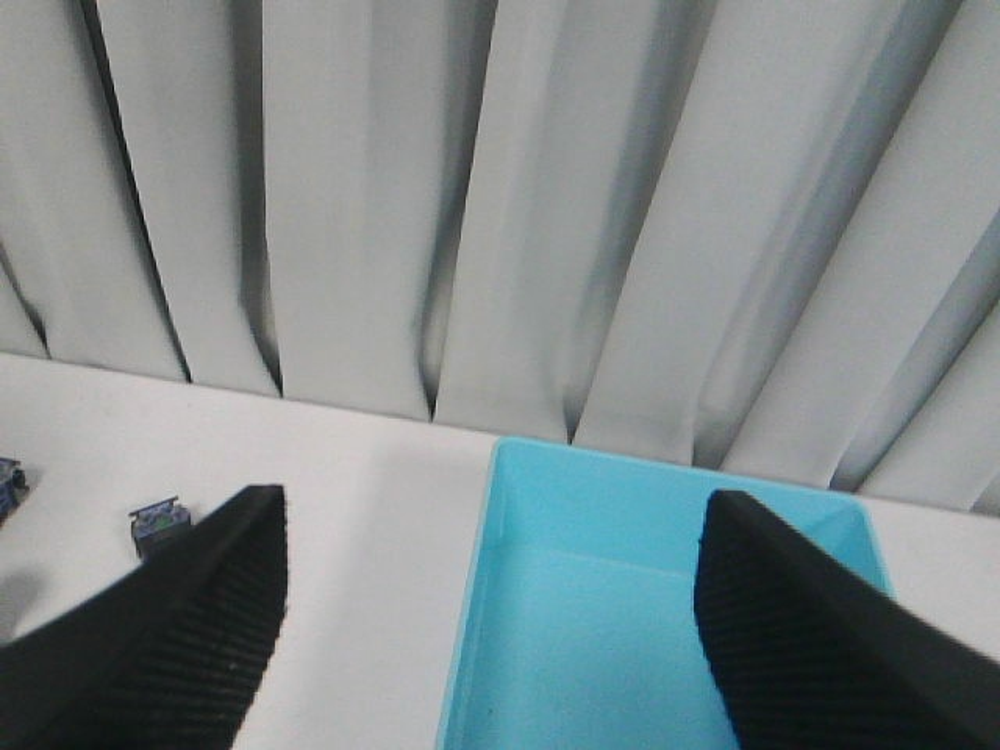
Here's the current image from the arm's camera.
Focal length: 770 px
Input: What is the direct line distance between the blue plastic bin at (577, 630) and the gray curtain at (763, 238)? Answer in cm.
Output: Looks like 27.6 cm.
